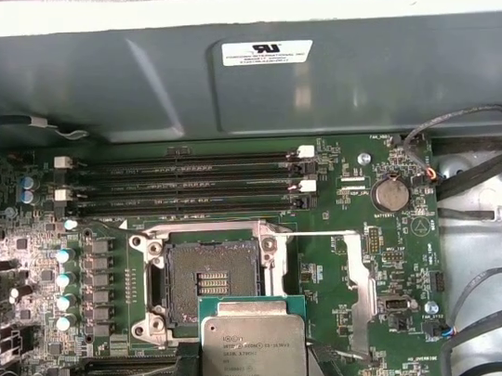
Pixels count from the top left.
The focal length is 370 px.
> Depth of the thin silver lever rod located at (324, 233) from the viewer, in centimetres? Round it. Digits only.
23
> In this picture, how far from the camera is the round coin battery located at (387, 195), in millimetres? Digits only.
226
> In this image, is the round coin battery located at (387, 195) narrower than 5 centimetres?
Yep
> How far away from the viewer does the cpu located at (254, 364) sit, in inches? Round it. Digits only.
6
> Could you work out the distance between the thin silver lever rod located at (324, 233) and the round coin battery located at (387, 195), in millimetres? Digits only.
45
